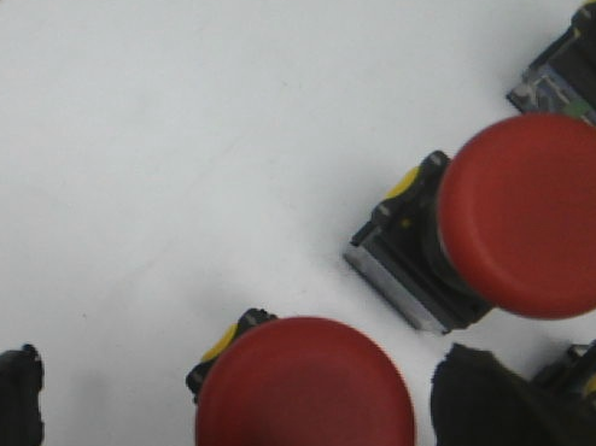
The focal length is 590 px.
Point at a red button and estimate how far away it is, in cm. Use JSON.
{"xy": [307, 428], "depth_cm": 10.0}
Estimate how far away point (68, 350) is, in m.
0.172
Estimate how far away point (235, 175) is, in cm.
18.2
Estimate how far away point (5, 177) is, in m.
0.179
